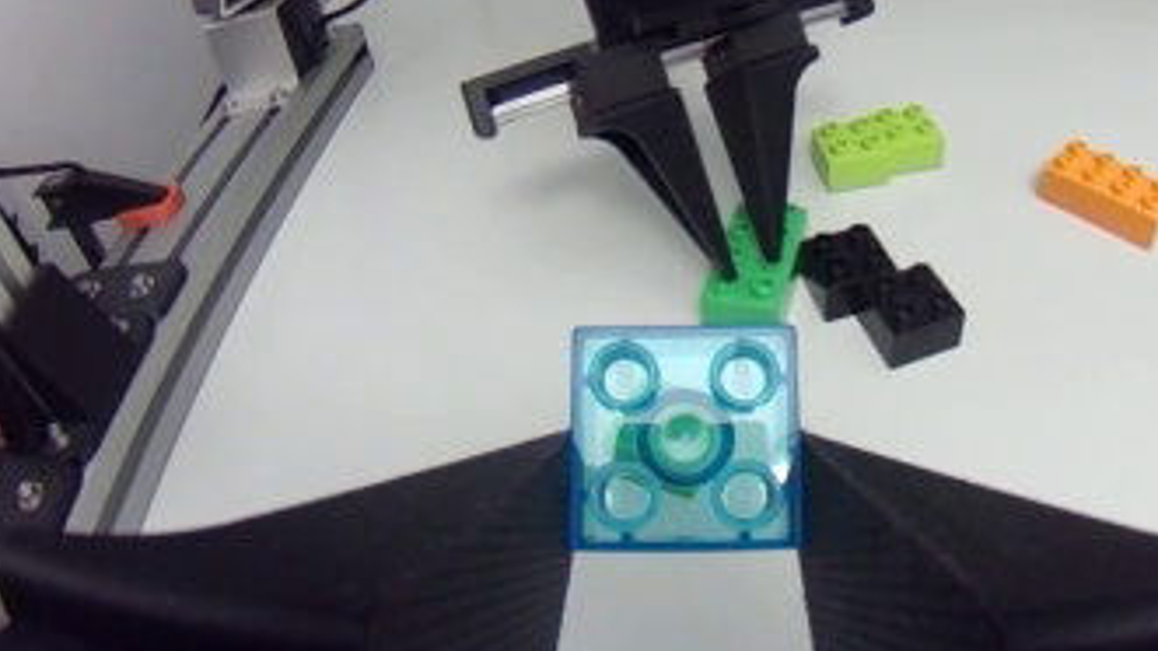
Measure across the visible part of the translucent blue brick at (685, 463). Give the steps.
Physical span ≈ 3.1 cm
Edges: (685, 327), (685, 551)
Apparent span = 551 - 327 = 224 px
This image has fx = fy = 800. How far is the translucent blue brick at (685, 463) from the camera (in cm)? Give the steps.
Distance from the camera = focal length · physical span / apparent span = 800 · 3.1 / 224 = 11.1 cm
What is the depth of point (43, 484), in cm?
21.6
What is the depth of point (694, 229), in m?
0.294
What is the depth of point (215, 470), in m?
0.278
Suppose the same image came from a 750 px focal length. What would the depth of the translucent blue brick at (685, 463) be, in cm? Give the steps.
Distance from the camera = focal length · physical span / apparent span = 750 · 3.1 / 224 = 10.4 cm
